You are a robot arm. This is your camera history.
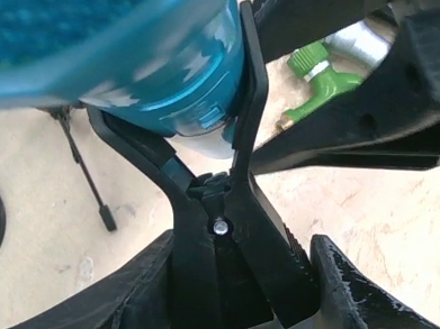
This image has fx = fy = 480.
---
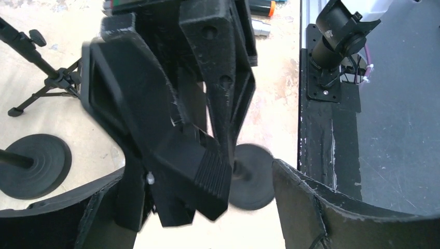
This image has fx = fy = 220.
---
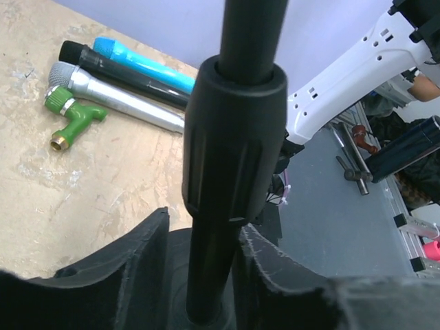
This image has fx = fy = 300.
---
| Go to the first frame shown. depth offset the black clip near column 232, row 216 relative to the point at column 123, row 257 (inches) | -12.2 |
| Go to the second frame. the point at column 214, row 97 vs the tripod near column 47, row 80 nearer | point at column 214, row 97 |
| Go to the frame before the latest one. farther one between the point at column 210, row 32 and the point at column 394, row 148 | point at column 394, row 148 |
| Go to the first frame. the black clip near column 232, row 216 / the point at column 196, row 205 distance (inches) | 0.3 |
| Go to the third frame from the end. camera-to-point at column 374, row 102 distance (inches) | 5.2 |
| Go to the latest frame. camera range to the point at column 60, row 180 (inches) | 15.3 |
